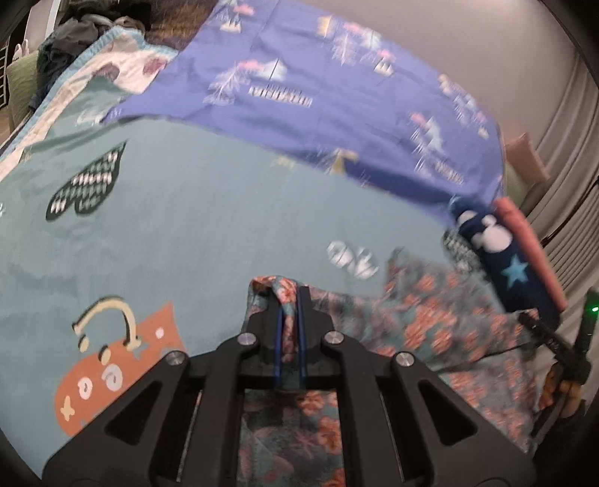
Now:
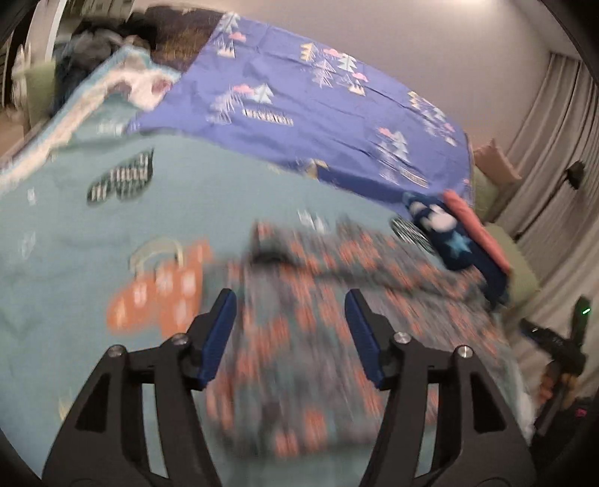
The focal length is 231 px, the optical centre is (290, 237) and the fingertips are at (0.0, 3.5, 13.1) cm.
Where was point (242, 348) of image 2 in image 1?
out of view
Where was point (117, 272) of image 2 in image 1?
[63, 337]
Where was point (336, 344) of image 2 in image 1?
out of view
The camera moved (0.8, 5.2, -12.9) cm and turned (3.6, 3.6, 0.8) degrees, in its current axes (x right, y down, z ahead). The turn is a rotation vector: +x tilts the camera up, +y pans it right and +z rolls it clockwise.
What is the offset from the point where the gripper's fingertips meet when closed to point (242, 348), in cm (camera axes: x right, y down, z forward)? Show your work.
In image 1: out of view, so can't triangulate
Estimated depth ≈ 15.7 cm
Right of the camera ≈ -3.6 cm
Down from the camera ≈ 8.4 cm
From the fingertips = (right, down, depth) − fingertips = (-3.6, 8.4, 15.7) − (0.0, 3.5, 13.1) = (-3.6, 4.9, 2.6) cm
Between the fingers? no
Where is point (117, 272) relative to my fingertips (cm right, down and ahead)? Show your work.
In image 1: (63, 337)
Lens distortion: too large to triangulate
Estimated depth ≈ 21.5 cm
Right of the camera ≈ -20.5 cm
Down from the camera ≈ 4.2 cm
From the fingertips = (right, down, depth) − fingertips = (-20.5, 4.2, 21.5) − (0.0, 3.5, 13.1) = (-20.5, 0.7, 8.4) cm
Between the fingers? no
